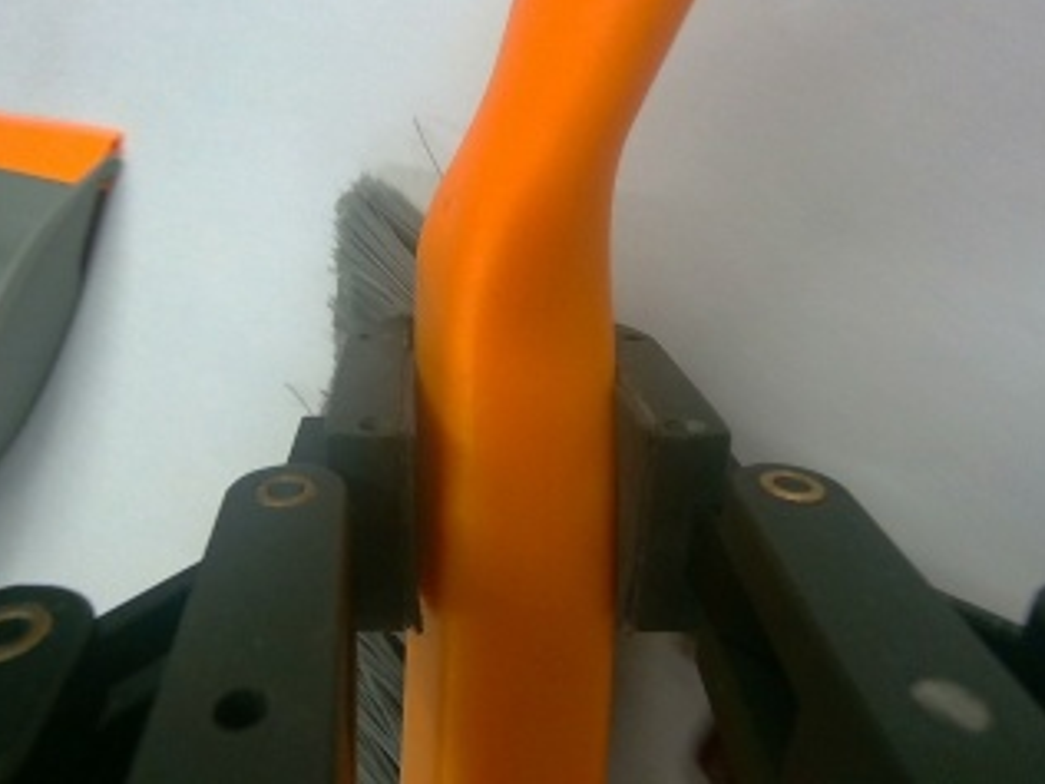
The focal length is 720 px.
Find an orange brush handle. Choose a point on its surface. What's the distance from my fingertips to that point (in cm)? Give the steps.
Where the fingertips would meet: pixel (498, 428), depth ≈ 11.2 cm
Orange brush handle: pixel (507, 689), depth ≈ 8.1 cm
Ahead = object depth - fingertip depth = 8.1 - 11.2 = -3.1 cm
Right of the fingertips ≈ -0.1 cm
Down from the fingertips ≈ 2.8 cm
Total distance = sqrt(ahead^2 + right^2 + down^2) = sqrt((-3.1)^2 + (-0.1)^2 + 2.8^2) = 4.2 cm
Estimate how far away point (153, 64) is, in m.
0.181
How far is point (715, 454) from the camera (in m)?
0.074
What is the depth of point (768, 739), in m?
0.062
